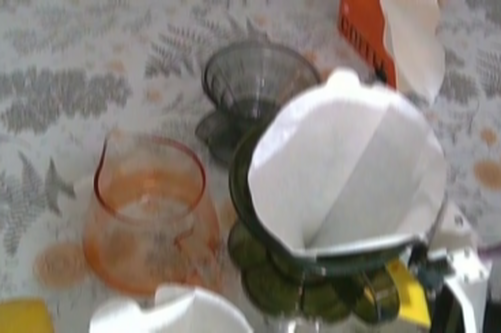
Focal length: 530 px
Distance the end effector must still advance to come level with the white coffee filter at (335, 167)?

191 mm.

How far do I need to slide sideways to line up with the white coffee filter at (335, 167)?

Right: 14 mm.

